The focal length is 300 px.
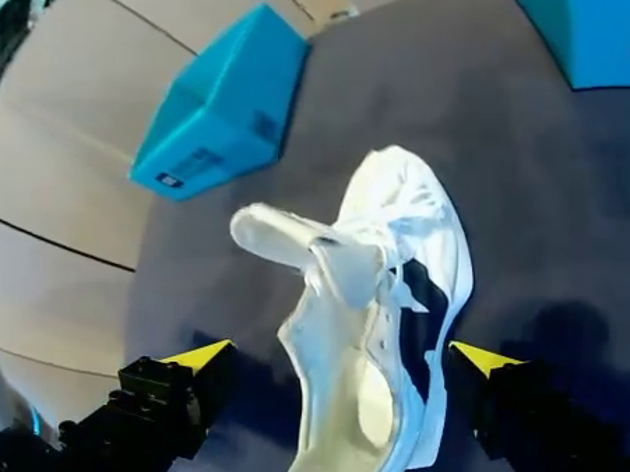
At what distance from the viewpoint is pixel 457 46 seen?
0.295m

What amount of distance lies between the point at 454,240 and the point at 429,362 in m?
0.094

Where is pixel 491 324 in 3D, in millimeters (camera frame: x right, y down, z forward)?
(139, 71, 196)

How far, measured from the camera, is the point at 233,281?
1.373 feet

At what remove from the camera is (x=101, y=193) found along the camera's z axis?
131.3 cm

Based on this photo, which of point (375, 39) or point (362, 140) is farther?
point (375, 39)

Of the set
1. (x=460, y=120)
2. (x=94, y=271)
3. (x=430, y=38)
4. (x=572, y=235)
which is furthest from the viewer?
(x=94, y=271)

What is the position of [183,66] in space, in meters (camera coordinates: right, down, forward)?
(-0.887, -1.105, 1.563)

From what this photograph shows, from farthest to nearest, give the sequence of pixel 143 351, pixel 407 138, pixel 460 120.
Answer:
pixel 143 351 > pixel 407 138 > pixel 460 120

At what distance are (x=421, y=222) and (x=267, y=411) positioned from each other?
0.283m

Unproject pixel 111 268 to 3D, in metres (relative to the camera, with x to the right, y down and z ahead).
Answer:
(-1.103, 0.169, 1.300)

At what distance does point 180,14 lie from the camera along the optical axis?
4.479ft

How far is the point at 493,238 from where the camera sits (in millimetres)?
215

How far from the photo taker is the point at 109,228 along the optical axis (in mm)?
1326

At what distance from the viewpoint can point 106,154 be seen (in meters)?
1.370

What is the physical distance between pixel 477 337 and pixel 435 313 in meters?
0.056

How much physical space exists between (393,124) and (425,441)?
1.071ft

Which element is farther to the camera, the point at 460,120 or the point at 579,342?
the point at 460,120

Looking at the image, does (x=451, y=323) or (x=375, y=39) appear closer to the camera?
(x=451, y=323)

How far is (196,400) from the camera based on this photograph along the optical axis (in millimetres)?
76

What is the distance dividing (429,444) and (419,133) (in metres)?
0.305

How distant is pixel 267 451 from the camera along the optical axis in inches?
11.39

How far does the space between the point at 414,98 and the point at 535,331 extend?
11.25 inches
